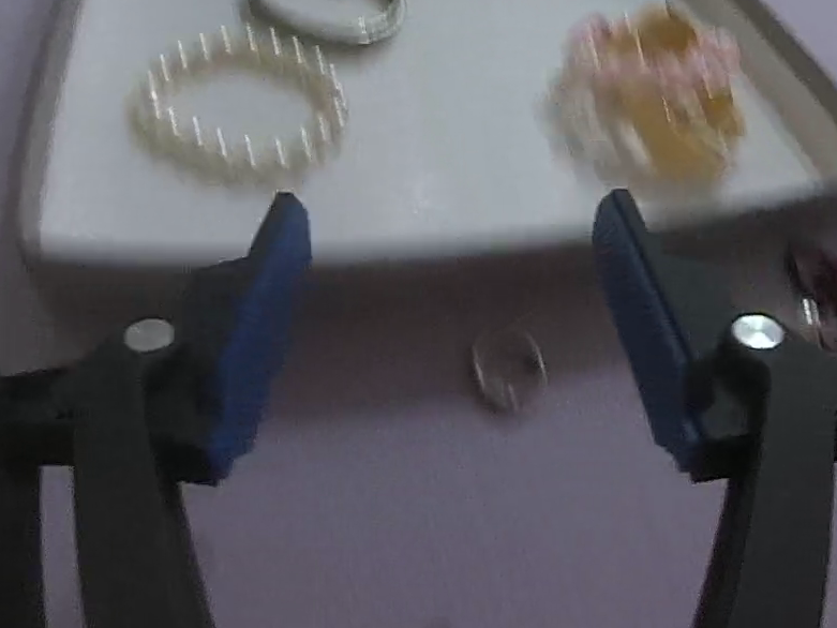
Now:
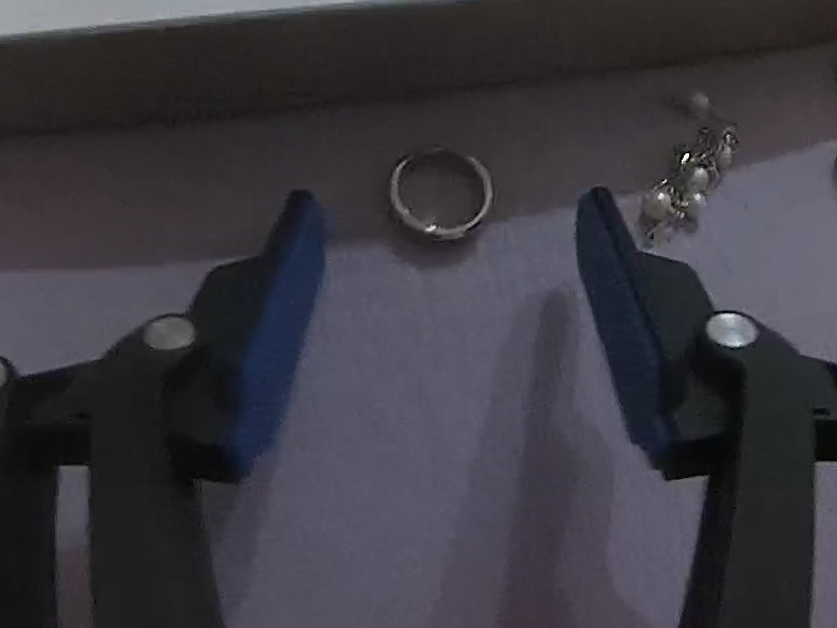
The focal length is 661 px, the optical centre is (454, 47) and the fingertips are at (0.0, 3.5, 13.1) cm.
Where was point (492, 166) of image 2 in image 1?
[541, 344]
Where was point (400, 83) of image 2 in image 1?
[474, 288]
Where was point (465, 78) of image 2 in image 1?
[519, 284]
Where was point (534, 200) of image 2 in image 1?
[572, 370]
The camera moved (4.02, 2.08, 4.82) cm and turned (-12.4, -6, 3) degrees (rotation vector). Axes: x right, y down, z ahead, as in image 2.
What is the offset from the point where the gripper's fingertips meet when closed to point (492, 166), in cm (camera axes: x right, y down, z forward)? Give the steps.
In image 1: (541, 344)
Lens distortion: large, but it has little effect on this depth
With the camera's turn undone = (541, 344) rotated by (12.4, 6, -3) degrees = (616, 183)
Shift in x = 616 − 492 = 124 px
Pixels from centre = 616 − 454 = 162 px
Depth = (focal length × move right − pixels from centre × move ahead) / shift = (661 × 4.02 − 162 × 4.82) / 124 = (2657.22 − 780.84) / 124 = 1876.38 / 124 = 15.1 cm
Right of the camera = (x − centre x) × depth / focal length = (492 − 454) × 15.1 / 661 = 0.9 cm
Down from the camera = (y − centre y) × depth / focal length = (166 − 47) × 15.1 / 661 = 2.7 cm
Offset = (right, down, depth) − fingertips = (0.9, 2.7, 15.1) − (0.0, 3.5, 13.1) = (0.9, -0.8, 2.0) cm
If I closed now, would that point be between the fingertips? no
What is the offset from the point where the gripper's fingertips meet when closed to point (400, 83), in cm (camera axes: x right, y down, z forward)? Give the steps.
In image 1: (474, 288)
Lens distortion: small
With the camera's turn undone = (474, 288) rotated by (12.4, 6, -3) degrees = (550, 134)
Shift in x = 550 − 400 = 150 px
Pixels from centre = 550 − 454 = 96 px
Depth = (focal length × move right − pixels from centre × move ahead) / shift = (661 × 4.02 − 96 × 4.82) / 150 = (2657.22 − 462.72) / 150 = 2194.5 / 150 = 14.6 cm
Right of the camera = (x − centre x) × depth / focal length = (400 − 454) × 14.6 / 661 = -1.2 cm
Down from the camera = (y − centre y) × depth / focal length = (83 − 47) × 14.6 / 661 = 0.8 cm
Offset = (right, down, depth) − fingertips = (-1.2, 0.8, 14.6) − (0.0, 3.5, 13.1) = (-1.2, -2.7, 1.5) cm
If I closed now, would that point be between the fingertips? no
